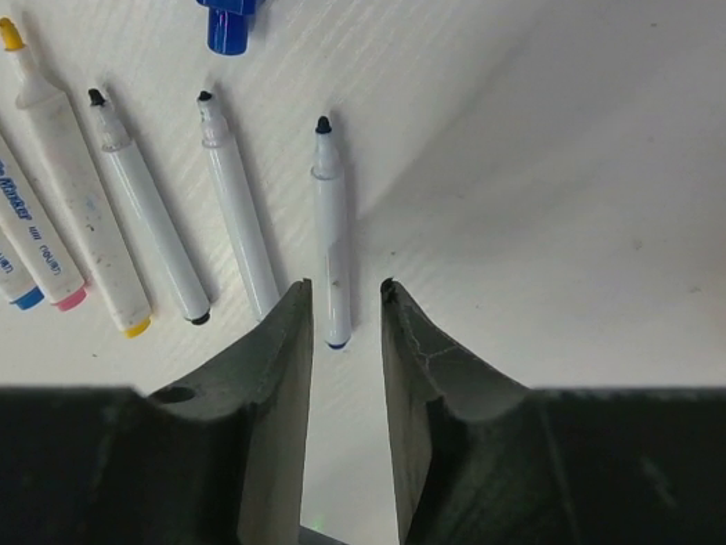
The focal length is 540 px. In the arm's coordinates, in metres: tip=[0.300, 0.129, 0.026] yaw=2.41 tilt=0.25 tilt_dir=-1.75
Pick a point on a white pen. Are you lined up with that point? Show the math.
White pen: pixel (125, 155)
Where the gripper would land: (355, 244)
Offset right in the picture ≈ -0.063 m
Offset up in the picture ≈ 0.030 m
Picture right, in the arm's axes = (cos(yaw), sin(yaw)) = (cos(2.41), sin(2.41)) = (-0.744, 0.668)
Picture up, in the arm's axes = (-sin(yaw), cos(yaw)) = (-0.668, -0.744)
Move = offset right · picture right + offset up · picture up = -0.063 · (-0.744, 0.668) + 0.030 · (-0.668, -0.744) = (0.027, -0.064) m
New position = tip + move = (0.300, 0.129) + (0.027, -0.064) = (0.327, 0.065) m
Distance to move = √(0.027² + (-0.064)²) = 0.069 m
Lined up (within 0.02 m)? 0.069 ≥ 0.02, so no
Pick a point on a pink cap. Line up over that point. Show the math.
Pink cap: pixel (69, 302)
Where the gripper would land: (355, 244)
Offset right in the picture ≈ -0.101 m
Offset up in the picture ≈ -0.033 m
Picture right, in the arm's axes = (cos(yaw), sin(yaw)) = (cos(2.41), sin(2.41)) = (-0.744, 0.668)
Picture up, in the arm's axes = (-sin(yaw), cos(yaw)) = (-0.668, -0.744)
Move = offset right · picture right + offset up · picture up = -0.101 · (-0.744, 0.668) + (-0.033) · (-0.668, -0.744) = (0.097, -0.043) m
New position = tip + move = (0.300, 0.129) + (0.097, -0.043) = (0.397, 0.086) m
Distance to move = √(0.097² + (-0.043)²) = 0.106 m
Lined up before moving (within 0.02 m)? 0.106 ≥ 0.02, so no
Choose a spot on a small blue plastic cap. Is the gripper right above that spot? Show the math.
Small blue plastic cap: pixel (226, 28)
Where the gripper would land: (355, 244)
Offset right in the picture ≈ -0.028 m
Offset up in the picture ≈ 0.067 m
Picture right, in the arm's axes = (cos(yaw), sin(yaw)) = (cos(2.41), sin(2.41)) = (-0.744, 0.668)
Picture up, in the arm's axes = (-sin(yaw), cos(yaw)) = (-0.668, -0.744)
Move = offset right · picture right + offset up · picture up = -0.028 · (-0.744, 0.668) + 0.067 · (-0.668, -0.744) = (-0.024, -0.069) m
New position = tip + move = (0.300, 0.129) + (-0.024, -0.069) = (0.276, 0.060) m
Distance to move = √((-0.024)² + (-0.069)²) = 0.073 m
Lined up (within 0.02 m)? 0.073 ≥ 0.02, so no
